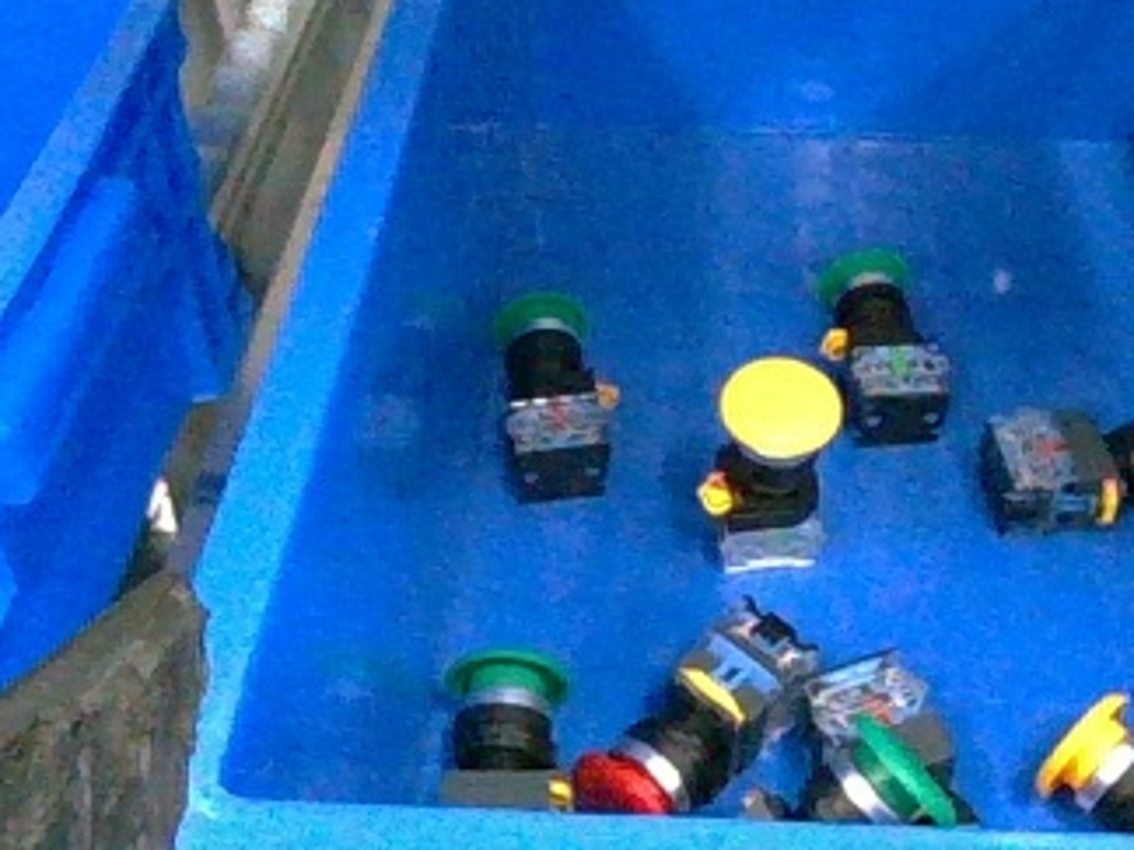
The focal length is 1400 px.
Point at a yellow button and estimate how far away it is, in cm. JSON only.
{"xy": [778, 407], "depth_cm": 48.6}
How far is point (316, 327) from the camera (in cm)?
34.5
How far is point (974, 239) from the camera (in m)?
0.642
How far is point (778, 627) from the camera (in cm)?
43.9
